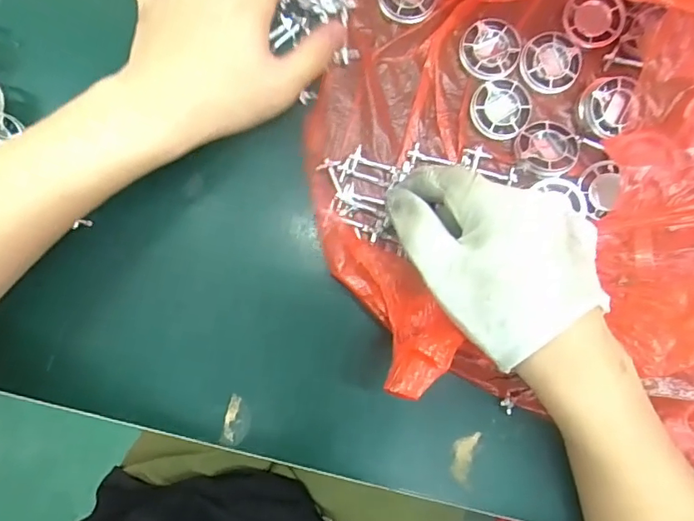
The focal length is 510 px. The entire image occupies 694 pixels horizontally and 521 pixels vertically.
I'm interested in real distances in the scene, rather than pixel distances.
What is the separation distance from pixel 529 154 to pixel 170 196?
0.230 m

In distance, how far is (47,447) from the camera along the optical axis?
1099mm

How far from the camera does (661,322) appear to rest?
285 mm

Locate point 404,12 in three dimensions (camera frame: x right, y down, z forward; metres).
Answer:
(0.037, -0.161, 0.330)

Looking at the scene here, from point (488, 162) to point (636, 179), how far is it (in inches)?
3.37

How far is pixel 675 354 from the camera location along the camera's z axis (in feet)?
0.918

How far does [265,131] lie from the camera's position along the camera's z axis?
32.4 cm

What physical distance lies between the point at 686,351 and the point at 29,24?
1.473ft

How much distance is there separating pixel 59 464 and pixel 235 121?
1.106 meters

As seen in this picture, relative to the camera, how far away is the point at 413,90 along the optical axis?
33.3 cm

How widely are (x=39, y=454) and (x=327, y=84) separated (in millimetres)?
1138

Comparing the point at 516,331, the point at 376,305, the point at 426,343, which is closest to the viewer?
the point at 516,331

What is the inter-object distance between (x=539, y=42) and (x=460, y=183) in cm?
13.4

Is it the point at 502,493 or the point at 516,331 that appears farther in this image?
the point at 502,493

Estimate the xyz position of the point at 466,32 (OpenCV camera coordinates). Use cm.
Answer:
(7.8, -14.8, 33.1)

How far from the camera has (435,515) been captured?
42.3 cm

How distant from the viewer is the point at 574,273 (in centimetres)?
25.9

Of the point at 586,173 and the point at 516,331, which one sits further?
the point at 586,173

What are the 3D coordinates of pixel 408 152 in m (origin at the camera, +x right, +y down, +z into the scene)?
(0.040, -0.070, 0.328)

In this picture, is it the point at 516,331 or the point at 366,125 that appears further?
the point at 366,125

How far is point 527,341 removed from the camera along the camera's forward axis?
248 mm

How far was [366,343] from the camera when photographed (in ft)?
1.079

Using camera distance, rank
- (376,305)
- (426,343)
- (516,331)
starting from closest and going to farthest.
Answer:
(516,331) → (426,343) → (376,305)
